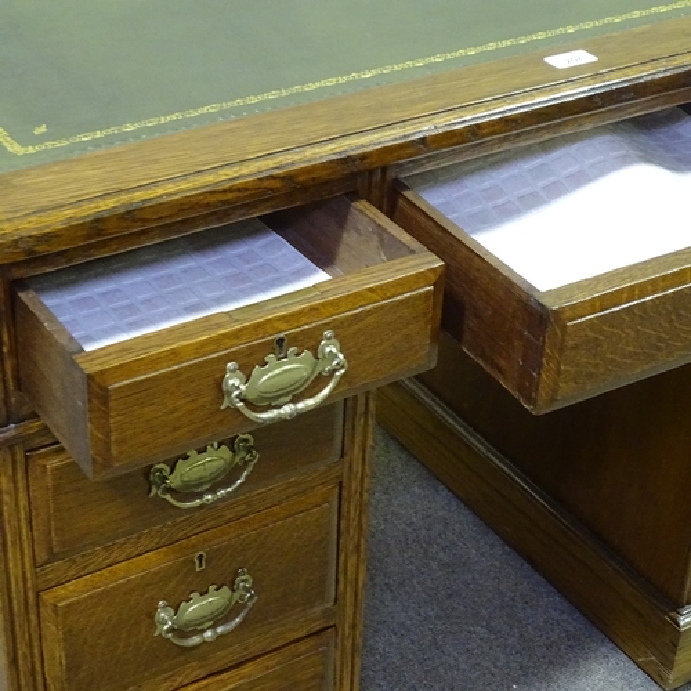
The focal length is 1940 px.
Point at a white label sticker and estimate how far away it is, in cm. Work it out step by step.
Location: (571, 58)
Opposite edges: (545, 61), (594, 57)
Size in pixels = √((594 - 545)² + (61 - 57)²) = 49 px
Actual size ≈ 4.7 cm
Depth = focal length × actual size / size in pixels = 1940 × 4.7 / 49 = 186.1 cm
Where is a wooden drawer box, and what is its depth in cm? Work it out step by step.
Location: (202, 351)
Opposite edges: (40, 413), (438, 277)
Size in pixels = √((438 - 40)² + (413 - 277)²) = 421 px
Actual size ≈ 33.9 cm
Depth = focal length × actual size / size in pixels = 1940 × 33.9 / 421 = 156.2 cm
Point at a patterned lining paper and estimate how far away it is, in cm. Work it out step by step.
Location: (173, 282)
Opposite edges: (49, 307), (303, 257)
Size in pixels = √((303 - 49)² + (307 - 257)²) = 259 px
Actual size ≈ 22.9 cm
Depth = focal length × actual size / size in pixels = 1940 × 22.9 / 259 = 171.5 cm
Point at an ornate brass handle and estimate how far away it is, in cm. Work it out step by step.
Location: (284, 382)
Opposite edges: (221, 405), (344, 358)
Size in pixels = √((344 - 221)² + (405 - 358)²) = 132 px
Actual size ≈ 10.7 cm
Depth = focal length × actual size / size in pixels = 1940 × 10.7 / 132 = 157.3 cm
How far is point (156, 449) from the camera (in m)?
1.547
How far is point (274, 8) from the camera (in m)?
1.911
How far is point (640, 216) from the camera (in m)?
1.852
